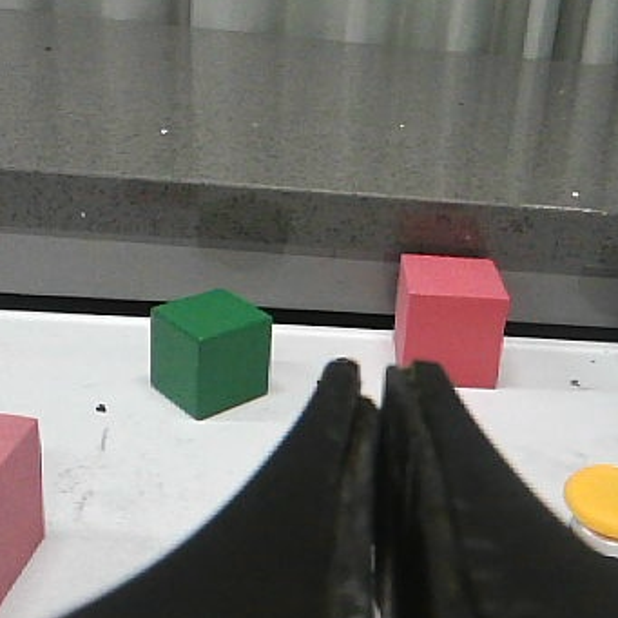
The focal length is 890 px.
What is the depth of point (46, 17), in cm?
108.2
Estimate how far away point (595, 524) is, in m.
0.314
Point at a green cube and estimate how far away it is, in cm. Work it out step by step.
Pixel: (212, 336)
Edges: (211, 292), (211, 414)
Apparent size = 414 - 292 = 122 px
Actual size ≈ 6.8 cm
Depth = focal length * actual size / apparent size = 890 * 6.8 / 122 = 49.6 cm
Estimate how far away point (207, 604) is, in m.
0.066
